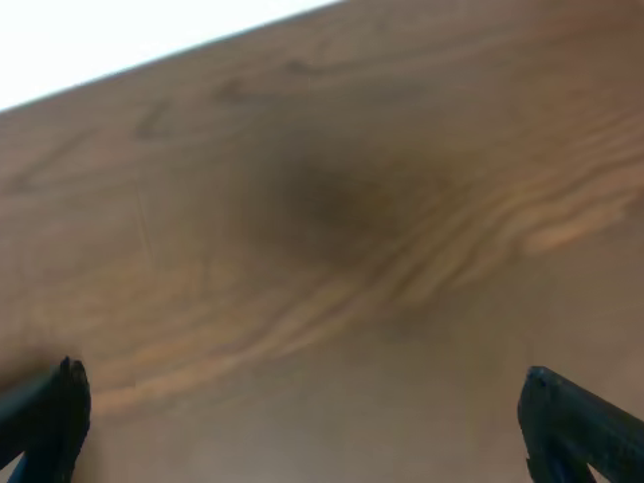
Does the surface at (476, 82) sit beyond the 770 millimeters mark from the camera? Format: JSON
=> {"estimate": false}
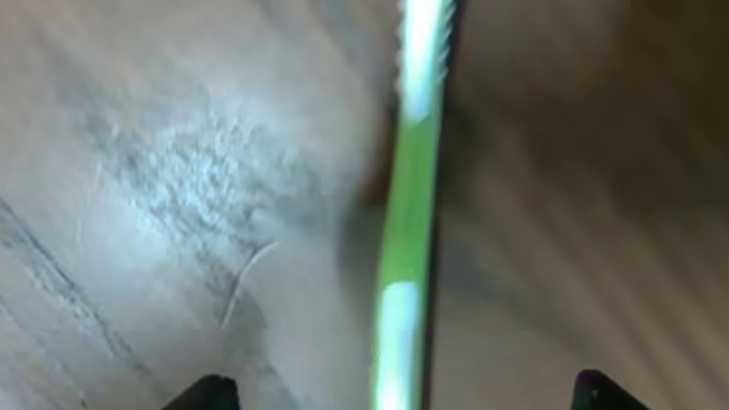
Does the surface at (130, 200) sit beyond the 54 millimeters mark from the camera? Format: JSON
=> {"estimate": true}
